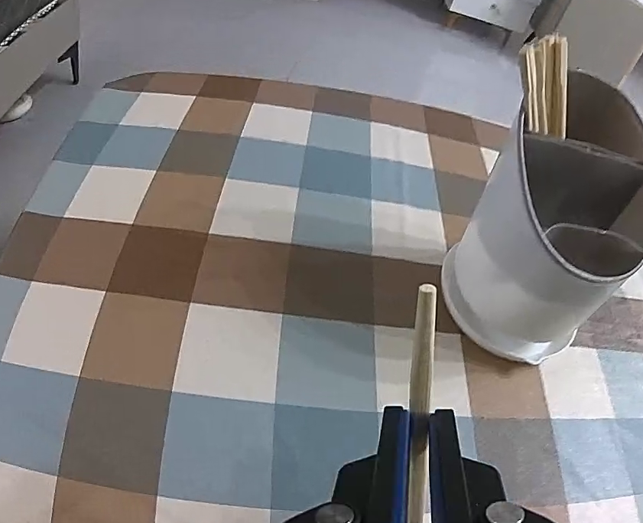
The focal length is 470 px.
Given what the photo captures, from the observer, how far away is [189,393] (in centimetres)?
26.5

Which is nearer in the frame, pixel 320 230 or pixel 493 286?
pixel 493 286

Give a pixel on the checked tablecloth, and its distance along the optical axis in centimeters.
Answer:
[188,285], 31.5 centimeters

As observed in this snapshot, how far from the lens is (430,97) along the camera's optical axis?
1.29 m

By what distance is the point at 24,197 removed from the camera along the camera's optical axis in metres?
0.81

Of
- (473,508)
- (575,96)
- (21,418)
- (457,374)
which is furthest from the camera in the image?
(457,374)

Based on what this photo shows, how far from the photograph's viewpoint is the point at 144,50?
4.051 feet

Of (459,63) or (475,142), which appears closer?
(475,142)

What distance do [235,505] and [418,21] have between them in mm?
1924

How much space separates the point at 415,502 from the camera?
110mm

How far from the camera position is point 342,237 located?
36.6 centimetres

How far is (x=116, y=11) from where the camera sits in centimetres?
140.8

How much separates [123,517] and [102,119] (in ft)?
1.18

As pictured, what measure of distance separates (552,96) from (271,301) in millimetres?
223

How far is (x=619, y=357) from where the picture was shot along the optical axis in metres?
0.33

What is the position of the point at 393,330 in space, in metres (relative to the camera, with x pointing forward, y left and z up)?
(0.316, -0.049, -0.047)

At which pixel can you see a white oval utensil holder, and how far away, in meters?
[540,277], 0.245 meters

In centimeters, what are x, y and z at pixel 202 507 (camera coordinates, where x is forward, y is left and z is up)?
(22.3, 6.9, -12.7)

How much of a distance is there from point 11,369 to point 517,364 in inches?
13.77
